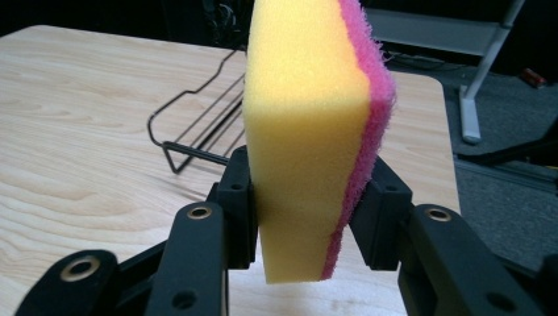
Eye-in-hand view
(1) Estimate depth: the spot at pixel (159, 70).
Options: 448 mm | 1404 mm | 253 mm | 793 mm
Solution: 448 mm
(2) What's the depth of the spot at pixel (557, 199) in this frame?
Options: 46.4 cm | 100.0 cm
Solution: 100.0 cm
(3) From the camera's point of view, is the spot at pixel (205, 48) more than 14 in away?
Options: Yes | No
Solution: Yes
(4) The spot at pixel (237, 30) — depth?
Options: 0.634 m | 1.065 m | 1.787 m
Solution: 1.787 m
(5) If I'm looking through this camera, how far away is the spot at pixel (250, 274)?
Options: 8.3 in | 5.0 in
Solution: 8.3 in
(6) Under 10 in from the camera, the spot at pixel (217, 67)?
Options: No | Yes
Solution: No
